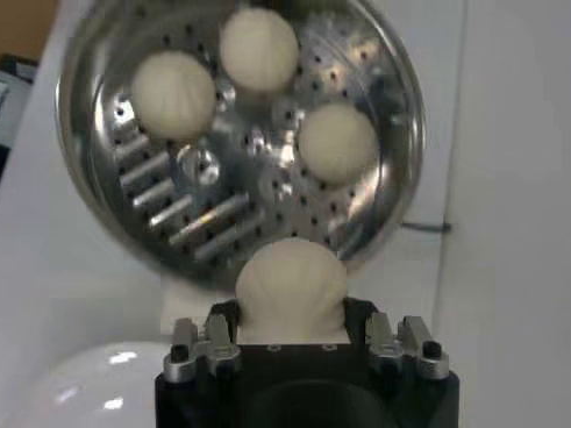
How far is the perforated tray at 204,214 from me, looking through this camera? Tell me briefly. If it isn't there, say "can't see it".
Approximately 356 millimetres.
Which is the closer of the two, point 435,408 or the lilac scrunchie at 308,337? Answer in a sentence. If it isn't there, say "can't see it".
can't see it
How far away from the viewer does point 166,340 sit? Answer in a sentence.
That's 458 millimetres.
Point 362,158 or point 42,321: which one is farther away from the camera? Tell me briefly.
Point 42,321.
